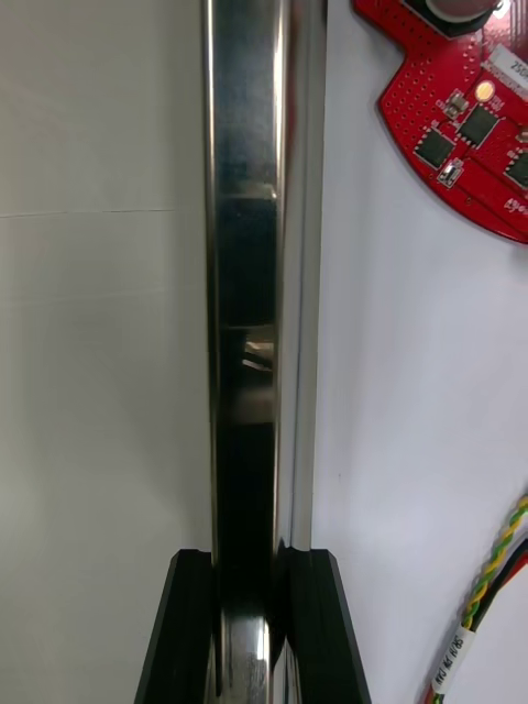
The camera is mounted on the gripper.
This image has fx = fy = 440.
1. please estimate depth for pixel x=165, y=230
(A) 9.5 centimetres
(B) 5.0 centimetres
A
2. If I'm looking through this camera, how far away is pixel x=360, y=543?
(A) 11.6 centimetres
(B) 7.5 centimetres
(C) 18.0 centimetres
A
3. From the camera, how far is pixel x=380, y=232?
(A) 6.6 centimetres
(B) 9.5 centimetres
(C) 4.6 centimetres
B
